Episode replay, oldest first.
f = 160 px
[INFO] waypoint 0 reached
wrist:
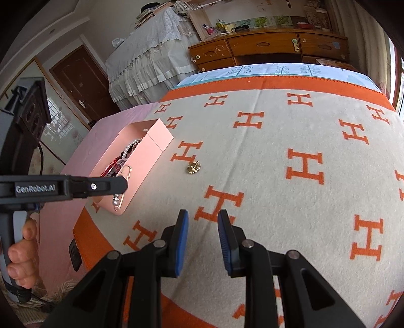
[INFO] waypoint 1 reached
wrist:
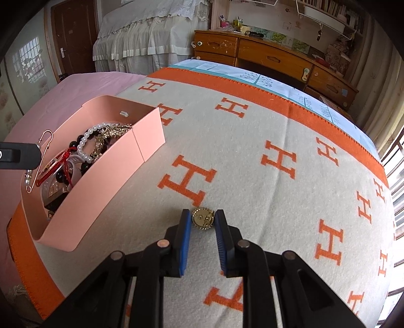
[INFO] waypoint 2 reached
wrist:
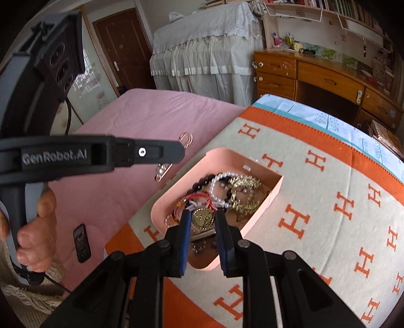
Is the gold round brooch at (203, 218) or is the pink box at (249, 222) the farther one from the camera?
The pink box is deeper.
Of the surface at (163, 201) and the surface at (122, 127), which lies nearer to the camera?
That would be the surface at (163, 201).
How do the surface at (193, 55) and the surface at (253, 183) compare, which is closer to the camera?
The surface at (253, 183), by the look of it.
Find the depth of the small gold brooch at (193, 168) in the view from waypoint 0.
I'd estimate 20.9 centimeters.
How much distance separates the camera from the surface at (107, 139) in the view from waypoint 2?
About 5.7 centimeters.
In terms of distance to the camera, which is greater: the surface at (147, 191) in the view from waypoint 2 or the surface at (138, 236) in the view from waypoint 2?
The surface at (147, 191) in the view from waypoint 2.
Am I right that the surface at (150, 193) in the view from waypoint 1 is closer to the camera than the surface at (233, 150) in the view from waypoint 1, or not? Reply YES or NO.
YES
